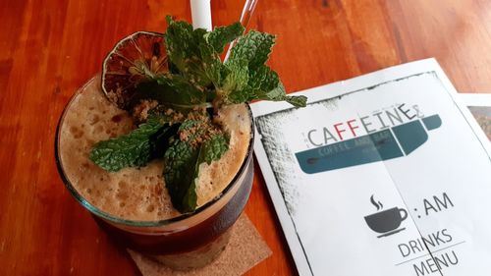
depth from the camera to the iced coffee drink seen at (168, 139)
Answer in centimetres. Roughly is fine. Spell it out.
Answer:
Thirty-two centimetres
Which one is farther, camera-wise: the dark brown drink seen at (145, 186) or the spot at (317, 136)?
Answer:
The spot at (317, 136)
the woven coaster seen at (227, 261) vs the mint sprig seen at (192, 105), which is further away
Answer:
The woven coaster
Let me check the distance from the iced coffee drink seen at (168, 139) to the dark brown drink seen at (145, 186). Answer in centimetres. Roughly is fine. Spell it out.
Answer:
Two centimetres
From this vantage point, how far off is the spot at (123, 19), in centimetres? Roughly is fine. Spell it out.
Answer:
Forty-six centimetres
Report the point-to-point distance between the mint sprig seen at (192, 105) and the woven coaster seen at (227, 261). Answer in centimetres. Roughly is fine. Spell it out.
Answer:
Ten centimetres
